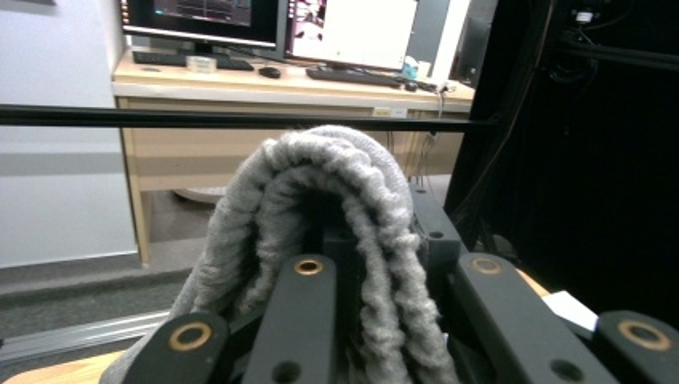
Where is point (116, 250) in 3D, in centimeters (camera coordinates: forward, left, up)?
(128.8, 83.2, -22.2)

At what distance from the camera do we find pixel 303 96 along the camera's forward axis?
1.290 metres

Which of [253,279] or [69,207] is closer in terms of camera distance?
[253,279]

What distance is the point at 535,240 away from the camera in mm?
1525

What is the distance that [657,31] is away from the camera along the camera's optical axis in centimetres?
108.3

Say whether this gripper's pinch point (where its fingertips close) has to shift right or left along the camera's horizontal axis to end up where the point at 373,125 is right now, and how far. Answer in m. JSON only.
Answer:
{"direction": "right", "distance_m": 0.106}

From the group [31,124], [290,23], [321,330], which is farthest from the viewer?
[290,23]

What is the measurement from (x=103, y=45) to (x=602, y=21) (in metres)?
1.646

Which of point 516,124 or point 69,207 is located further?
point 516,124

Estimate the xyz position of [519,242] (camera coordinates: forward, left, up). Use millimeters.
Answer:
(1614, -848, -239)

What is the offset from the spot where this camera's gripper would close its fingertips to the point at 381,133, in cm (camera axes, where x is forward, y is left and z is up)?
(142.0, -18.1, 26.2)

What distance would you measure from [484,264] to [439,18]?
7.710 ft

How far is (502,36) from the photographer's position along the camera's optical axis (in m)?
1.268

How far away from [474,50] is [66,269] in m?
2.415

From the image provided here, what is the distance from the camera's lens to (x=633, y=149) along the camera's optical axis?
1155 mm

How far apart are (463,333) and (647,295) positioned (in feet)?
4.785

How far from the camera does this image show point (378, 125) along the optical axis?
114.2 cm

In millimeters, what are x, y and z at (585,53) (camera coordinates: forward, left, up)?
(1249, -898, 501)

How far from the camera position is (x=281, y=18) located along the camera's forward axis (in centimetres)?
150.6

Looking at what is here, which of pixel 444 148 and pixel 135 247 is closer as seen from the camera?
pixel 135 247

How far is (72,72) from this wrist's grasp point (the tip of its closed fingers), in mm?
1208

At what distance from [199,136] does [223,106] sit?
0.163 meters

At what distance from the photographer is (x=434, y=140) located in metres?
1.673

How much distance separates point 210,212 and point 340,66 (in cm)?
97.9

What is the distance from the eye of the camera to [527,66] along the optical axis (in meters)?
1.280

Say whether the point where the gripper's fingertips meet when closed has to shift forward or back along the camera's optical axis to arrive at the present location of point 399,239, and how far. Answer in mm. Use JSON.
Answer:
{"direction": "back", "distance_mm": 41}

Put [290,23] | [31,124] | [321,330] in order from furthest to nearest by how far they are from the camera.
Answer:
[290,23]
[31,124]
[321,330]
